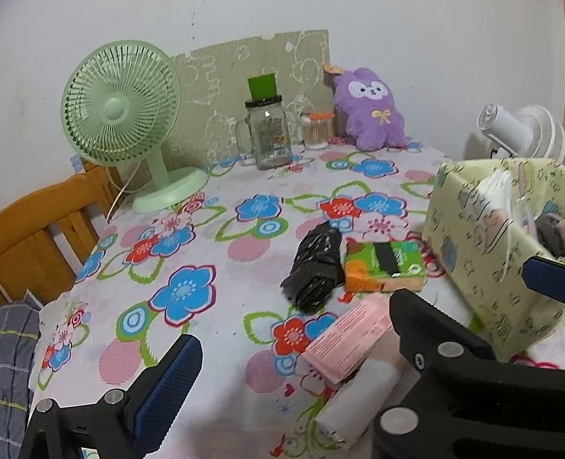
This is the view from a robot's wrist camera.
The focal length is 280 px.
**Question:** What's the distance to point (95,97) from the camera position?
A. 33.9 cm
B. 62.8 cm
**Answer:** A. 33.9 cm

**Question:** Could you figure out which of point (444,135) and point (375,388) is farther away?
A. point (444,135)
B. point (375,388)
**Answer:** A. point (444,135)

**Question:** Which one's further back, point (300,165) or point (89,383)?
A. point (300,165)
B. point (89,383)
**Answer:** A. point (300,165)

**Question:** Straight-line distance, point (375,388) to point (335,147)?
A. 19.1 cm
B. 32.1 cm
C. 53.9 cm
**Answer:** C. 53.9 cm

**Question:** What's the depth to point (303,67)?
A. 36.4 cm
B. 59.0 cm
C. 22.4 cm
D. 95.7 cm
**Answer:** B. 59.0 cm

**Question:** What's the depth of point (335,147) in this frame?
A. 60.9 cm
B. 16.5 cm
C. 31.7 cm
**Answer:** A. 60.9 cm

